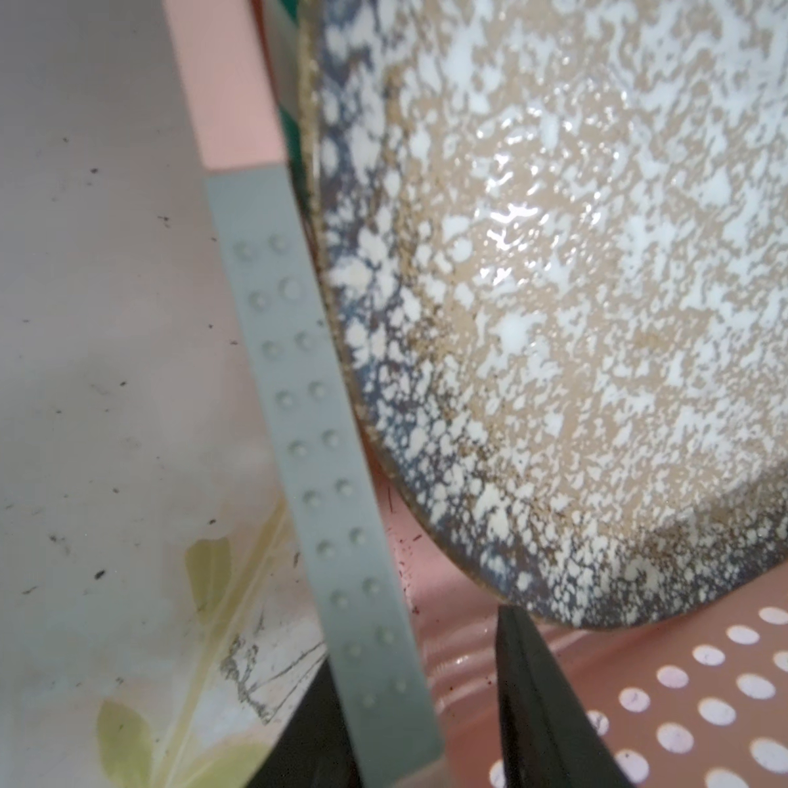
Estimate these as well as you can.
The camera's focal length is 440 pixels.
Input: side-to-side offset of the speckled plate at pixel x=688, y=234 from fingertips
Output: right by 2.5 inches
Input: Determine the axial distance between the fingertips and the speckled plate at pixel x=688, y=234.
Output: 2.1 inches
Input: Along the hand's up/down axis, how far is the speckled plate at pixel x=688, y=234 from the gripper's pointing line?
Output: up by 2.7 inches
